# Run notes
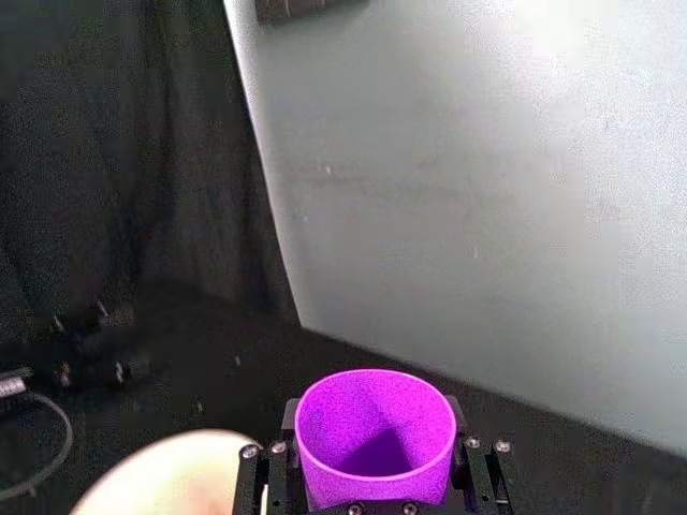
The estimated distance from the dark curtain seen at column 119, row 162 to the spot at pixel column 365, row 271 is 542 millimetres.
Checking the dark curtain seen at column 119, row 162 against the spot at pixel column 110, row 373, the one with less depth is the spot at pixel column 110, row 373.
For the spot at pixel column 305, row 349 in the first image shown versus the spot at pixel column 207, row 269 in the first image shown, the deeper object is the spot at pixel column 207, row 269 in the first image shown.
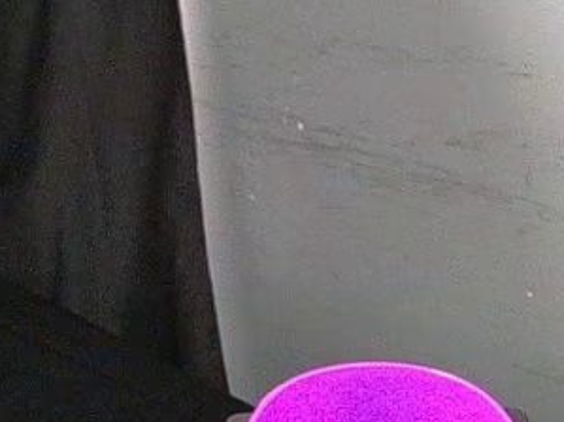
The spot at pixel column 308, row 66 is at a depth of 909 millimetres.
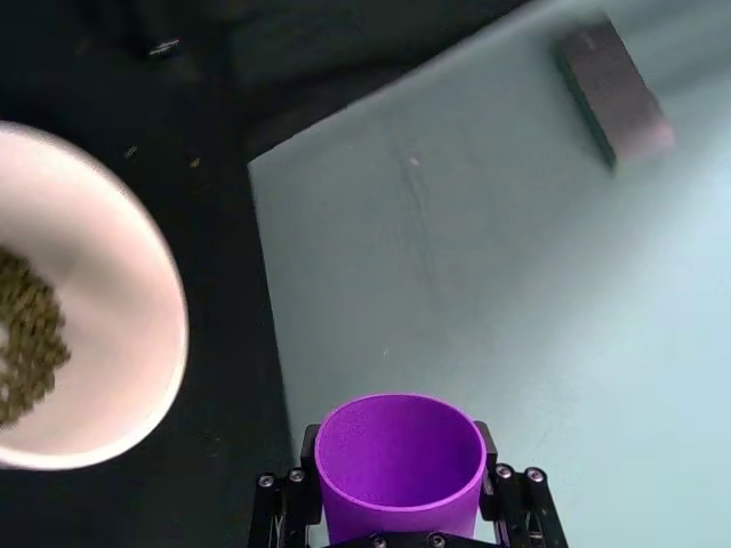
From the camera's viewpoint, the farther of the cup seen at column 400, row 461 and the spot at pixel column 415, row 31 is the spot at pixel column 415, row 31.
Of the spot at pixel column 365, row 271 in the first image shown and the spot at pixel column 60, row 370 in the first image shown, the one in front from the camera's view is the spot at pixel column 60, row 370 in the first image shown.
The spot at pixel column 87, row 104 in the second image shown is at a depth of 992 millimetres.
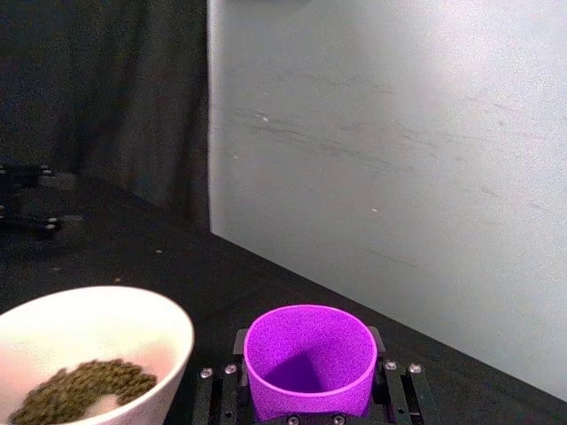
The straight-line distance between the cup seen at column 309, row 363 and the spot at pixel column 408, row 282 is 614 millimetres.
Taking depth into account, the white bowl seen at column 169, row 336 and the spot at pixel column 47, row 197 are 551 millimetres apart.
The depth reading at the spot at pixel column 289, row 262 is 903 millimetres.
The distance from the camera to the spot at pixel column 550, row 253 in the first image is 663 millimetres.
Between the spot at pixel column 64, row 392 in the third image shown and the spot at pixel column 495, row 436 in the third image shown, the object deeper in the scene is the spot at pixel column 495, row 436 in the third image shown.
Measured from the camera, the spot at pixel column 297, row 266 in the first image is 1053 millimetres away.
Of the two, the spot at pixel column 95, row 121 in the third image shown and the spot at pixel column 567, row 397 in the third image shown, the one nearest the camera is the spot at pixel column 95, row 121 in the third image shown.
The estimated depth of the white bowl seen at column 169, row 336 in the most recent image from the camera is 267 millimetres.
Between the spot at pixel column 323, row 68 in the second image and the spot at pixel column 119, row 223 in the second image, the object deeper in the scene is the spot at pixel column 119, row 223 in the second image.
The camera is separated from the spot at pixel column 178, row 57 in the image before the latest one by 269 millimetres.
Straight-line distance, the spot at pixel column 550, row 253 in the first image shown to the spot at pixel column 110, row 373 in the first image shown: 618 millimetres.
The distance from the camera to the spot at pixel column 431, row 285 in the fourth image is 695 millimetres.
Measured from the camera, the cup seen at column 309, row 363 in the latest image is 164 millimetres away.
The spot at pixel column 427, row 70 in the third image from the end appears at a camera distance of 800 millimetres.
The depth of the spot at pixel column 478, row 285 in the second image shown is 831 millimetres.
